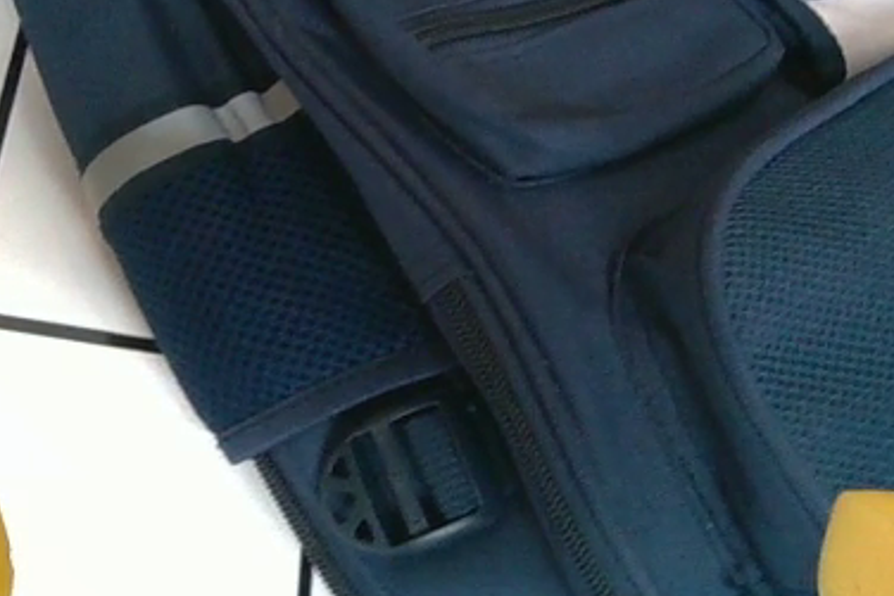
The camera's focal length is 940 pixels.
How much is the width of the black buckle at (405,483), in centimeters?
approx. 4.1 cm
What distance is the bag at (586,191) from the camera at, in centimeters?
approx. 22.7 cm
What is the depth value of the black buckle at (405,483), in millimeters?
approx. 222 mm
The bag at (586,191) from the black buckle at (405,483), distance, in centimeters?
approx. 8.2 cm
